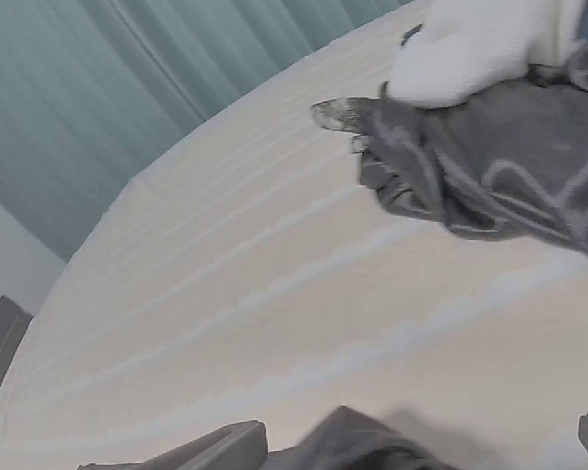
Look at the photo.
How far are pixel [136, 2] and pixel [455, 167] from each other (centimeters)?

168.3 centimeters

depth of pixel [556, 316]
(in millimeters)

110 millimeters

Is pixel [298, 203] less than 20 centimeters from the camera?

no

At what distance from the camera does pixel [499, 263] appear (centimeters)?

14.6 centimeters

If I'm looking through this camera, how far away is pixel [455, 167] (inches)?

6.6 inches

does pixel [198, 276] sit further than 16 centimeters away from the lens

yes

